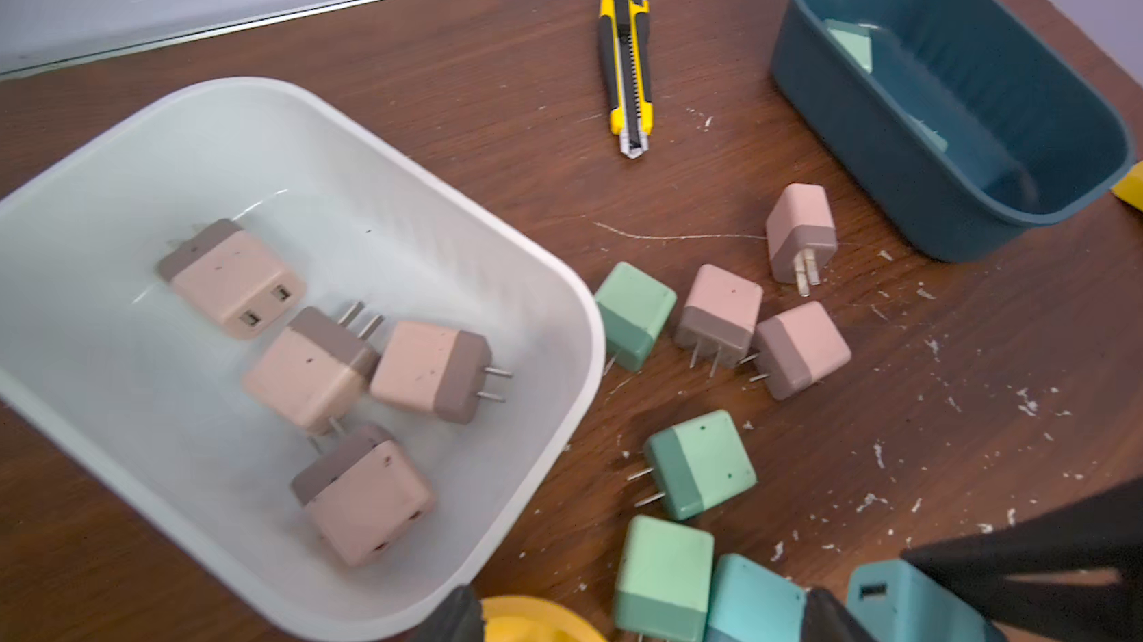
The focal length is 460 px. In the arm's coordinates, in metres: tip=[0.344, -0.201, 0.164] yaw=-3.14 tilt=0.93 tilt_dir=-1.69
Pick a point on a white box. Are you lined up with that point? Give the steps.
White box: pixel (538, 287)
Where the gripper would land if it went straight down: (589, 584)
Gap right in the picture ~ -0.034 m
Gap up in the picture ~ 0.125 m
Picture right, in the arm's axes = (cos(yaw), sin(yaw)) = (cos(-3.14), sin(-3.14)) = (-1.000, -0.002)
Picture up, in the arm's axes = (-sin(yaw), cos(yaw)) = (0.002, -1.000)
Move = gap right * picture right + gap up * picture up = -0.034 * (-1.000, -0.002) + 0.125 * (0.002, -1.000) = (0.034, -0.125) m
New position = tip + move = (0.344, -0.201) + (0.034, -0.125) = (0.378, -0.326) m
Length of the move = sqrt(0.034**2 + (-0.125)**2) = 0.130 m
Lined up (within 0.02 m)? 0.130 >= 0.02, so no
